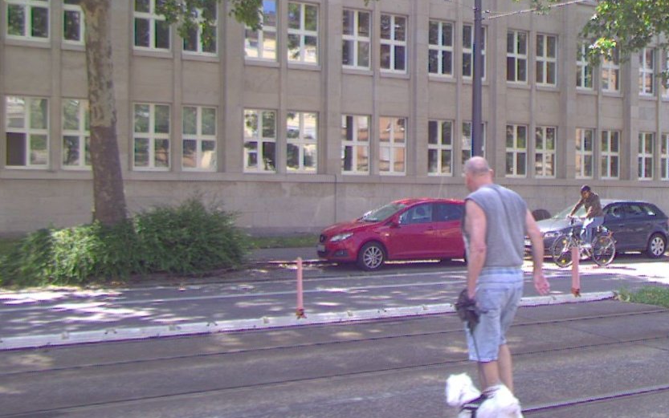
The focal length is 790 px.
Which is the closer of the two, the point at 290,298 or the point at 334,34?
the point at 290,298

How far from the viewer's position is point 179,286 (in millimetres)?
12889

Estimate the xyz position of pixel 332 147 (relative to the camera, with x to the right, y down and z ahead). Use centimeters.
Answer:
(-2, -198, 2678)

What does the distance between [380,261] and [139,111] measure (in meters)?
11.8

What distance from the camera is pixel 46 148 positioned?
24.1 m

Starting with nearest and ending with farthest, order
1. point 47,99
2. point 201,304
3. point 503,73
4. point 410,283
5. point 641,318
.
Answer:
point 641,318, point 201,304, point 410,283, point 47,99, point 503,73

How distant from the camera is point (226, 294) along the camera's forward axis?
456 inches

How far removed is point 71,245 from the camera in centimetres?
1448

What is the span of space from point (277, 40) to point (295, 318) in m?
18.4

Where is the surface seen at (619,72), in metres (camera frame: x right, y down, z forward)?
(11.88, -5.49, 31.49)

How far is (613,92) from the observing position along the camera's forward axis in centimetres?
3147

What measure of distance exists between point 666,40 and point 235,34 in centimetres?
1577

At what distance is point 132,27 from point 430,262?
18014 millimetres

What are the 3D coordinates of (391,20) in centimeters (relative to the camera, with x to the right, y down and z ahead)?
(219, -686, 2990)

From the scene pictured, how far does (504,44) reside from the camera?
29.6 m

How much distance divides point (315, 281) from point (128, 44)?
14271 millimetres

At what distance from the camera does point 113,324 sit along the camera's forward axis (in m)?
8.65

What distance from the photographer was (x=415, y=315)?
360 inches

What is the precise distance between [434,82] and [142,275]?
16433 millimetres

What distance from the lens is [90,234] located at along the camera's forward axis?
1474 cm

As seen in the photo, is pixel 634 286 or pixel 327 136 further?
pixel 327 136

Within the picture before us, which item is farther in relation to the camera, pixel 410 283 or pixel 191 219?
pixel 191 219

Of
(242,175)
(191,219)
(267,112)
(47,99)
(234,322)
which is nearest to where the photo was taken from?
(234,322)
